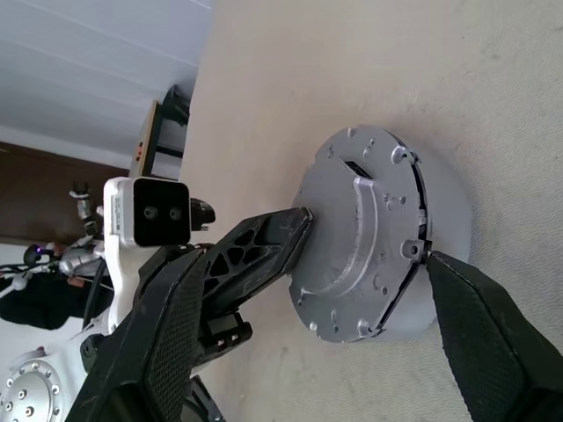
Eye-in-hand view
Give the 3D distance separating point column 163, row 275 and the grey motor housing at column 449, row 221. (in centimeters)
The distance is about 9.3 centimeters.
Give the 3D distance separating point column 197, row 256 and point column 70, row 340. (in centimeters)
The distance is about 17.8 centimeters.
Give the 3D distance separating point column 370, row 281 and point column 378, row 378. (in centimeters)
The distance is about 5.8 centimeters.
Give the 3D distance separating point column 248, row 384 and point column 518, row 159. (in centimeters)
The distance is about 22.9 centimeters.
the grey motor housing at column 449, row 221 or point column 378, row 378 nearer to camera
The grey motor housing at column 449, row 221 is nearer the lens.
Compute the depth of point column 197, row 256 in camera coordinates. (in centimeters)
Point column 197, row 256 sits about 9.5 centimeters away.
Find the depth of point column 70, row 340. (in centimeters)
The camera is 21.7 centimeters from point column 70, row 340.
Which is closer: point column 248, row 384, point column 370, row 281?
Point column 370, row 281 is in front.
